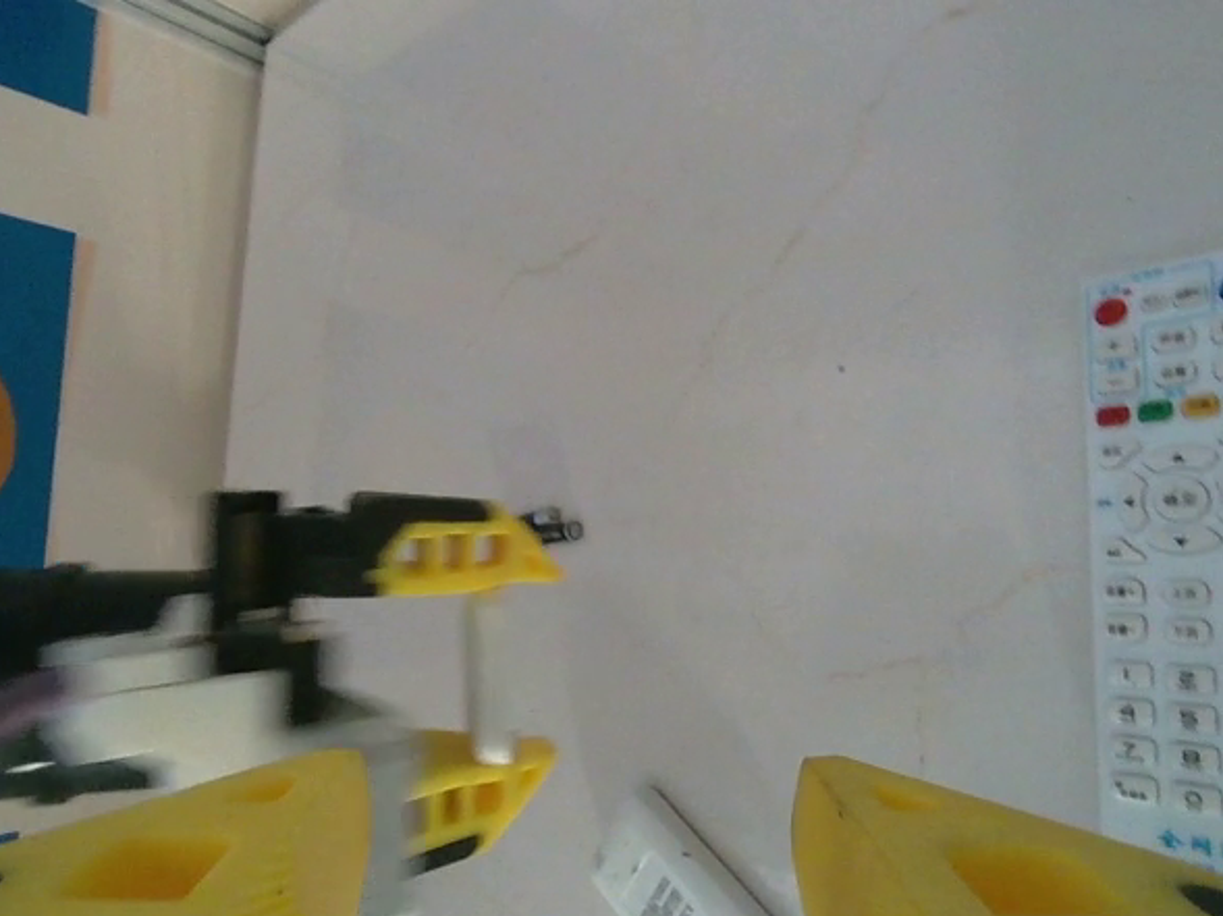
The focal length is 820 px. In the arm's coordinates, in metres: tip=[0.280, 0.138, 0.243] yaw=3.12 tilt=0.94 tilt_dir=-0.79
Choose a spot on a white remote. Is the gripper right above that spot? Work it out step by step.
White remote: at (1163, 322)
Spot straight below the gripper: (1092, 674)
Offset right in the image ≈ 0.029 m
Offset up in the image ≈ 0.103 m
Image right, in the arm's axes = (cos(yaw), sin(yaw)) = (cos(3.12), sin(3.12)) = (-1.000, 0.022)
Image up, in the arm's axes = (-sin(yaw), cos(yaw)) = (-0.022, -1.000)
Move = offset right × image right + offset up × image up = 0.029 × (-1.000, 0.022) + 0.103 × (-0.022, -1.000) = (-0.031, -0.102) m
Target = tip + move = (0.280, 0.138) + (-0.031, -0.102) = (0.249, 0.036) m
Length of the move = √((-0.031)² + (-0.102)²) = 0.107 m
Lined up (within 0.02 m)? 0.107 ≥ 0.02, so no
